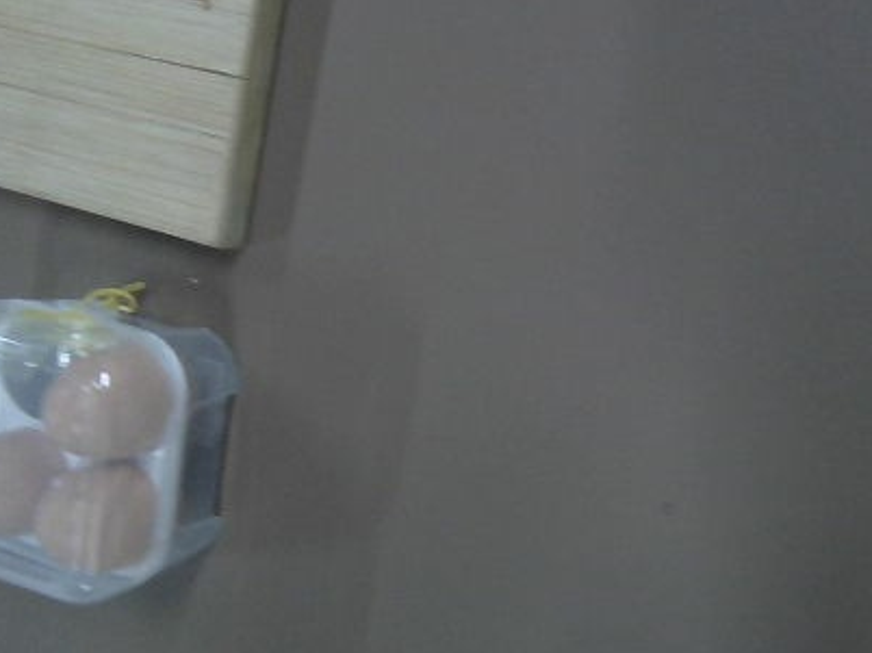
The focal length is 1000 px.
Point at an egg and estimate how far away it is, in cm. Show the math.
Position in the image: (94, 523)
Endpoints: (35, 519), (155, 519)
Apparent size = 155 - 35 = 120 px
True size ≈ 4.3 cm
Depth = focal length × true size / apparent size = 1000 × 4.3 / 120 = 35.8 cm
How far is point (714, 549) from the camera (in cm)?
33.5
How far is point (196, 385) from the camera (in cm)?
37.6
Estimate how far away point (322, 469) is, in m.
0.387
